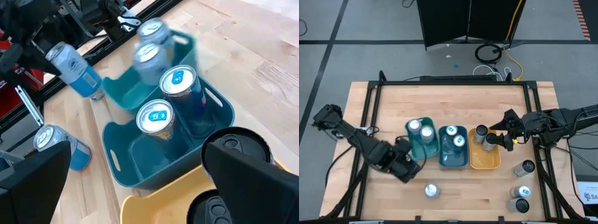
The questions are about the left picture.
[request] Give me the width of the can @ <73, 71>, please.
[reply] 6.3 centimetres
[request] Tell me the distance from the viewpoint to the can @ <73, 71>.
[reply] 40.7 centimetres
